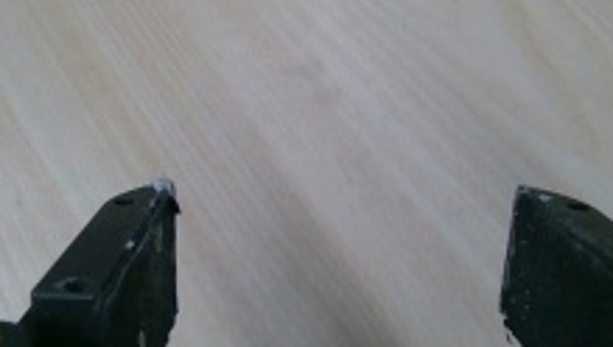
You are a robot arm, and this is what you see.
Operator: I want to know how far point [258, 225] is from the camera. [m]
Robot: 0.170 m
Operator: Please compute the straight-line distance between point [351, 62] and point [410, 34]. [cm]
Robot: 2.1 cm
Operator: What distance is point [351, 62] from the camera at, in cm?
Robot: 18.8 cm
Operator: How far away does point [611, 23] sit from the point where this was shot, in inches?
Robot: 7.6 in
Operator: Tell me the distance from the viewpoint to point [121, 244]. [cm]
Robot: 7.8 cm
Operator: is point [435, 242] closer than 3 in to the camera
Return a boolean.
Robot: False
